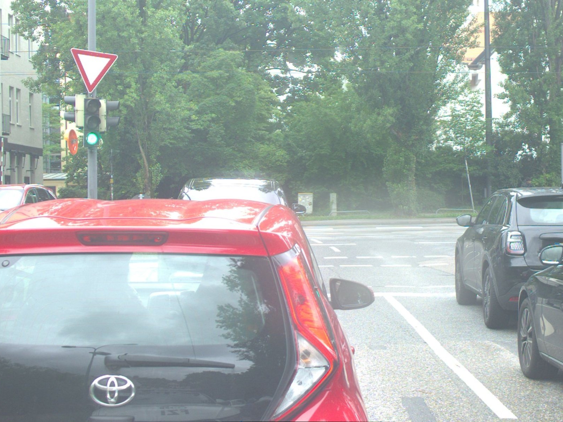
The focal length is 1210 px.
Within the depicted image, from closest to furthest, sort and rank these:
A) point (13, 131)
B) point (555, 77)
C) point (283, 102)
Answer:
point (555, 77)
point (13, 131)
point (283, 102)

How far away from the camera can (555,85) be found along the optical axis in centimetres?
5824

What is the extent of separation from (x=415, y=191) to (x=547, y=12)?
14266mm

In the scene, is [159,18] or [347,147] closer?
[159,18]

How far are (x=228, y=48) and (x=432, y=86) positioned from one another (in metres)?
16.0

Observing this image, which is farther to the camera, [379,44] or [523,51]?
[523,51]

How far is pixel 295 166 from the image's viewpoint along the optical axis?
197ft

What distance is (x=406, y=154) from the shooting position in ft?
174

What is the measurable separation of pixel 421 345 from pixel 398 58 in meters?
38.7

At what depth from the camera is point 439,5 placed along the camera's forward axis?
5035cm

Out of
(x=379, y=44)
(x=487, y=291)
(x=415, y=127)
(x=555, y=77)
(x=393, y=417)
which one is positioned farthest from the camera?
(x=555, y=77)

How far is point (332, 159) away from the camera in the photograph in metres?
59.6

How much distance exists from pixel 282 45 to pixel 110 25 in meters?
28.9

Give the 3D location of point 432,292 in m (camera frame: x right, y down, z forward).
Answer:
(2.19, 1.16, 17.41)

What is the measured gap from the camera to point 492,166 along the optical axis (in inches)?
2374

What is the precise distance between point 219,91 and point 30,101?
19.0m

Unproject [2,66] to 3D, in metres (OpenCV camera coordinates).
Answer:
(-14.88, -7.66, 64.40)

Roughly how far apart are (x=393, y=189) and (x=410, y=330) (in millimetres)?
48819

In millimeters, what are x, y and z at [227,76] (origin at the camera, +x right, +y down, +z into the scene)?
(-2739, -6720, 60690)

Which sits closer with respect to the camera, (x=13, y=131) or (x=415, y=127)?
(x=415, y=127)

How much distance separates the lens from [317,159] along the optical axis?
59539 millimetres

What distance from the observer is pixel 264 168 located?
195 ft

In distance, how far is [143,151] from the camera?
192ft
